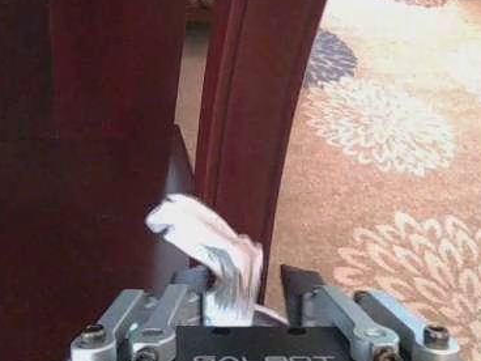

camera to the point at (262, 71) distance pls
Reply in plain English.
Its depth is about 361 millimeters.
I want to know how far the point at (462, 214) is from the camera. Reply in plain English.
Looks like 917 millimeters.
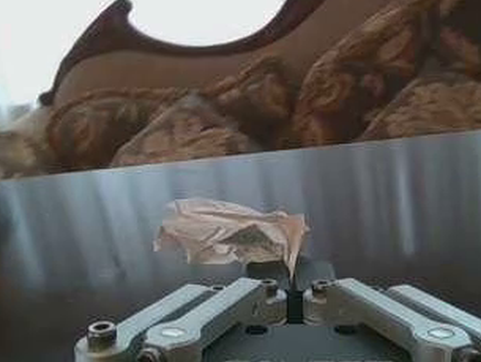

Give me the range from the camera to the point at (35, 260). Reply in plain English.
Estimated at 504 millimeters.
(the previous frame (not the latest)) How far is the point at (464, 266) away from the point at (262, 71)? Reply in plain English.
613 millimeters or so.
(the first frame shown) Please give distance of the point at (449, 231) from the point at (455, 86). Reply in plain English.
~540 millimeters
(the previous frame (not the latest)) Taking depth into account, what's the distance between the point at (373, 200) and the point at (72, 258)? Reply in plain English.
It comes to 523 millimeters.
